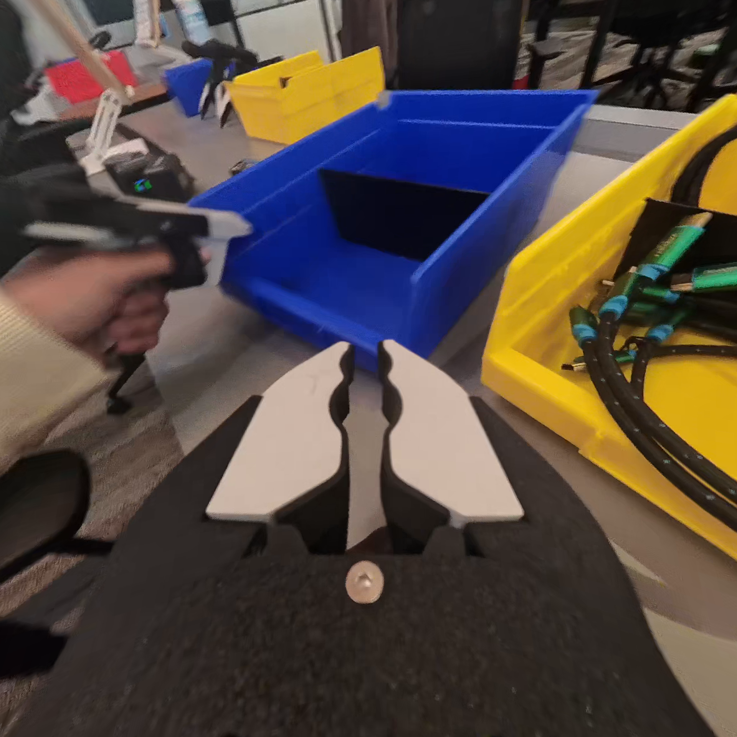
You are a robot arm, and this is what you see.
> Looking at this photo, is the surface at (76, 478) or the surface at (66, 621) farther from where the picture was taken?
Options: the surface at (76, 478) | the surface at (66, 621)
the surface at (66, 621)
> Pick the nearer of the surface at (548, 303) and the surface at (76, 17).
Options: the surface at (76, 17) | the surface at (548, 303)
the surface at (548, 303)
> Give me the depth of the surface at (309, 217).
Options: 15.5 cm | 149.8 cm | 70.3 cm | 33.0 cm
33.0 cm
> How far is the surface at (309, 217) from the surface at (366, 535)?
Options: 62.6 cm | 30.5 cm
30.5 cm
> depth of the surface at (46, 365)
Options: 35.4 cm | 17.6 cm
17.6 cm
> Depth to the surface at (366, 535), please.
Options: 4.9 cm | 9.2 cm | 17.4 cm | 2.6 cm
17.4 cm
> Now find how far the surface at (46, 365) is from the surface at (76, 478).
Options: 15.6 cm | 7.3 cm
7.3 cm
